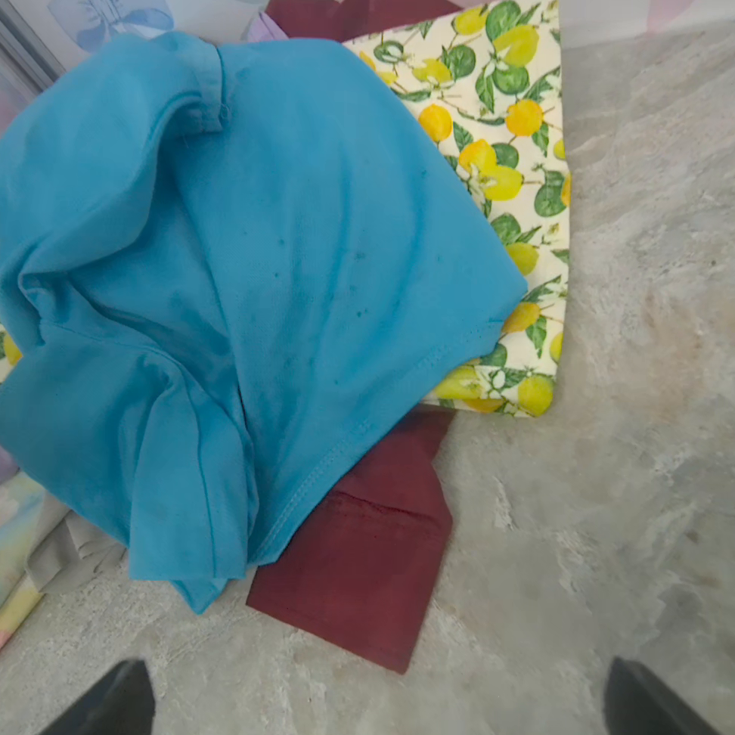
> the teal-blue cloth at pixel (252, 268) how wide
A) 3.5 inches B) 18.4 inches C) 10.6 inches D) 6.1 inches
C
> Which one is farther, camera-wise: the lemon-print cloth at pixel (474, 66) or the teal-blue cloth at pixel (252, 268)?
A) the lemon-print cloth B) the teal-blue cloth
A
